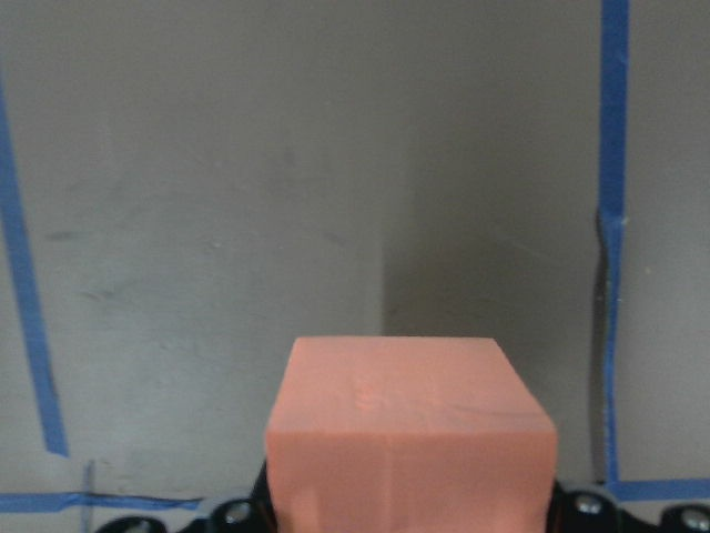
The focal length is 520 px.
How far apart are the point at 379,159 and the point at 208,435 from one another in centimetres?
13.8

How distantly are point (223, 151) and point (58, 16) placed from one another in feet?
0.256

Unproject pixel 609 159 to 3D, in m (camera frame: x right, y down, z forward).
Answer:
(0.096, -0.041, 0.195)

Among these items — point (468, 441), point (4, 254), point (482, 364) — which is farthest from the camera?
point (4, 254)

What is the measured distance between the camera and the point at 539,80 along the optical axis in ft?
0.625

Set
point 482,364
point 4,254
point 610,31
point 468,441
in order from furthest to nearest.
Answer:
1. point 4,254
2. point 610,31
3. point 482,364
4. point 468,441

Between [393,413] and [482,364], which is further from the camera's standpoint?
[482,364]

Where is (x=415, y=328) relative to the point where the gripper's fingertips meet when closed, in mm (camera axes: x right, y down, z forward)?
(12, -33, 50)

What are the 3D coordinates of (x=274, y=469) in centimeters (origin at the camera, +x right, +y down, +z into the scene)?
(-1.7, 4.1, 10.6)

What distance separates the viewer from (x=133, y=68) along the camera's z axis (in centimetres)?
19.4

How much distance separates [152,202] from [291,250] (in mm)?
58

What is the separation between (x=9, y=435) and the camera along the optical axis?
0.737 feet

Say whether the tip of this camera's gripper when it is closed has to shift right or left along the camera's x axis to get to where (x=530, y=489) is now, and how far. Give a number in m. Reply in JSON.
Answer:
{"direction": "right", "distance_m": 0.024}

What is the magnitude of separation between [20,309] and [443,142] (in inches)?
7.30

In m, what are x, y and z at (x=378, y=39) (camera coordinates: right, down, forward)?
(0.008, -0.084, 0.189)

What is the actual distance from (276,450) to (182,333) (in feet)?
0.402

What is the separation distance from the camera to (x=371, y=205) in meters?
0.201

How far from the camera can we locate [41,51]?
19.4cm

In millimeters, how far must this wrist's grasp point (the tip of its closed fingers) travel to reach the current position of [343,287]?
71

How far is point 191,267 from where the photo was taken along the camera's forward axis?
0.682ft

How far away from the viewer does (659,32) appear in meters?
0.186

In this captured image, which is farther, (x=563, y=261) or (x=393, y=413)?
(x=563, y=261)

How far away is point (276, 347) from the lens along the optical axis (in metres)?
0.213

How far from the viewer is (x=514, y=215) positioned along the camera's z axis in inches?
7.88

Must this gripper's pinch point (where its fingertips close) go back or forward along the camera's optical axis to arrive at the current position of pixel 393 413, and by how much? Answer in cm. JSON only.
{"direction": "back", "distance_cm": 4.9}

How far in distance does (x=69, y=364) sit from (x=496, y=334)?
0.179 meters

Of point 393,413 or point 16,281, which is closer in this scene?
point 393,413
